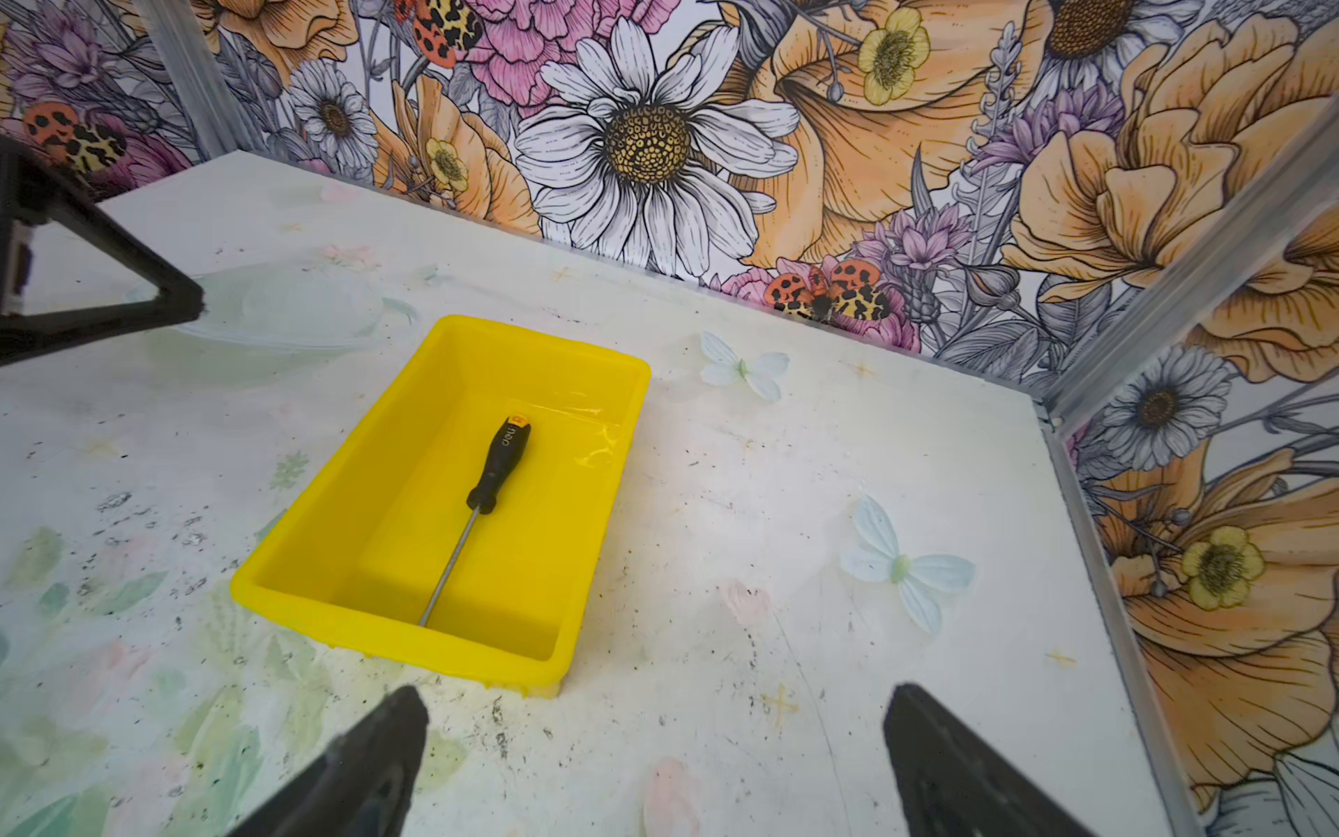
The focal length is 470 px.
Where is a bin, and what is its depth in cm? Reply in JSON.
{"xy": [392, 631], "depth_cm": 23.2}
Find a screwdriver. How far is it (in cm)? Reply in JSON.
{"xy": [497, 464], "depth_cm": 36.4}
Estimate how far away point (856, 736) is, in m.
0.30
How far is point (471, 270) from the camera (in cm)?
56.0
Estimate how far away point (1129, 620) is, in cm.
43.7
